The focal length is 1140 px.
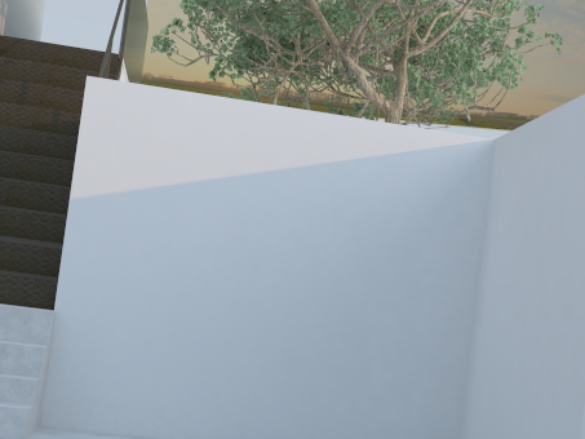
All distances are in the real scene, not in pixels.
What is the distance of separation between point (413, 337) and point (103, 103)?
2.52m

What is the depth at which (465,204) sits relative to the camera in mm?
7640

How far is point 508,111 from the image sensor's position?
2094 cm

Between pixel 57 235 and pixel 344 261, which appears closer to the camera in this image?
pixel 344 261

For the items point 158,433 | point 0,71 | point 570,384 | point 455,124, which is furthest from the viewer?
point 455,124

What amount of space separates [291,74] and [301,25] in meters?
5.48

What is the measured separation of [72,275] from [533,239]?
292 centimetres

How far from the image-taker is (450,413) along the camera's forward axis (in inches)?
297

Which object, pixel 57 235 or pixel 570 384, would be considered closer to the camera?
pixel 570 384

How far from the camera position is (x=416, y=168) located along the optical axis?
25.0 ft

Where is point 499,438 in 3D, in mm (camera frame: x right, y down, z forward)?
(1218, 1292, 6614)

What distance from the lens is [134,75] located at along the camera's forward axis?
12.0 metres

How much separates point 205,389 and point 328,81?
9719 millimetres

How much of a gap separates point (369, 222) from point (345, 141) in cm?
56

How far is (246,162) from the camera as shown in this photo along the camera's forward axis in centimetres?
752

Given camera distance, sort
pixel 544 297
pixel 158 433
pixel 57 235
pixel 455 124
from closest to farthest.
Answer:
1. pixel 544 297
2. pixel 158 433
3. pixel 57 235
4. pixel 455 124

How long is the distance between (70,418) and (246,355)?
1.17 metres

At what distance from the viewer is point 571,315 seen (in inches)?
223

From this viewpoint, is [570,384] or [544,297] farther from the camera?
[544,297]

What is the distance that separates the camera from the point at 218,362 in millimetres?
7411

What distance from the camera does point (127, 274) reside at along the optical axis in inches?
291

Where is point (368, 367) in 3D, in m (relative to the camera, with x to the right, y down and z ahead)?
(0.51, 0.98, 7.50)

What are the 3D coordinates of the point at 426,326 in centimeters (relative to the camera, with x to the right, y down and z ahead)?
(90, 71, 756)
